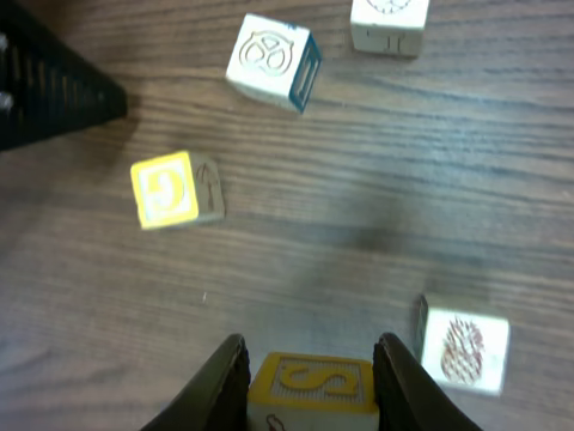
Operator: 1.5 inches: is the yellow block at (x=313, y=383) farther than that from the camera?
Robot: yep
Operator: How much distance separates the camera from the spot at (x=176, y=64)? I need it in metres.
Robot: about 0.208 metres
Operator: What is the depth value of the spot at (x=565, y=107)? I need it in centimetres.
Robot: about 16.2 centimetres
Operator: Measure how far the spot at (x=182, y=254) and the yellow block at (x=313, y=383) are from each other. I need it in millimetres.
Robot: about 137 millimetres
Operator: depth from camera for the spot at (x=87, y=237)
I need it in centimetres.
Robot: about 22.2 centimetres
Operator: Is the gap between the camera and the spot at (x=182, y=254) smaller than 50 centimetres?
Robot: yep
